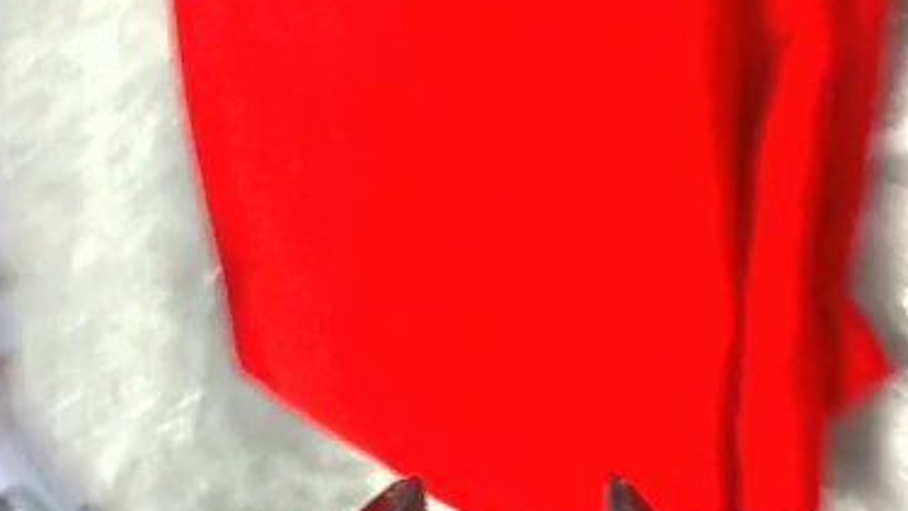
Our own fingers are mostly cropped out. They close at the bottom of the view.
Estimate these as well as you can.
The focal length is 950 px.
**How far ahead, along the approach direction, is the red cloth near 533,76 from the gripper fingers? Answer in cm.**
9.9 cm

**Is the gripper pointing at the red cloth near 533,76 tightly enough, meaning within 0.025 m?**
Yes

